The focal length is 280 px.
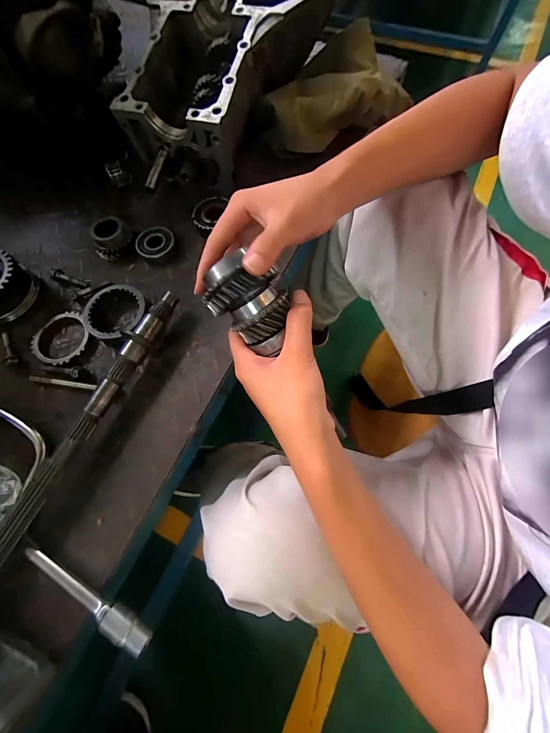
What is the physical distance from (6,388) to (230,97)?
1.313ft

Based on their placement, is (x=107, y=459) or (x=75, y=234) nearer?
(x=107, y=459)

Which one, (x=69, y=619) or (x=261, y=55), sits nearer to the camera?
(x=69, y=619)

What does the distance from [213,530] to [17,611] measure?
169 mm

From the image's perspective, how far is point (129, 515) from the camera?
0.845 ft

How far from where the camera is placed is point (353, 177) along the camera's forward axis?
0.773 feet

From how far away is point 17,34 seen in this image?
0.33m

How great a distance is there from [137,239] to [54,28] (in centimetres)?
28.3

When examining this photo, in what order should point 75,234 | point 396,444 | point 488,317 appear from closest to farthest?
1. point 488,317
2. point 75,234
3. point 396,444

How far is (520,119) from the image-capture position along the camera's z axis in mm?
249

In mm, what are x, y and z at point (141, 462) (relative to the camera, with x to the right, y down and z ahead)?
(-130, 94, 274)

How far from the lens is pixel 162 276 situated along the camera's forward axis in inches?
14.18

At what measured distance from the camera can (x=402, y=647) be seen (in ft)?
0.63

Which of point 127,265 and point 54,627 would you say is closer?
point 54,627

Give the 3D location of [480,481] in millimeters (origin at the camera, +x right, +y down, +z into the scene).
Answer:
(236, 133, 324)

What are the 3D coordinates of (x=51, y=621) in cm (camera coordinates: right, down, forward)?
(-18.5, 21.1, 23.3)

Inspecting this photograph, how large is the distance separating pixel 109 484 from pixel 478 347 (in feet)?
1.43

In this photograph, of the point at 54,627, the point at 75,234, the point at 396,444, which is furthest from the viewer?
the point at 396,444

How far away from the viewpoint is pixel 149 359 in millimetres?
315

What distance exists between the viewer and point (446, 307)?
0.35 m

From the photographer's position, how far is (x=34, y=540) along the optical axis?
24.9 cm

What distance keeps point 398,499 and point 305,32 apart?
1.872 ft

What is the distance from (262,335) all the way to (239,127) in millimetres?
318
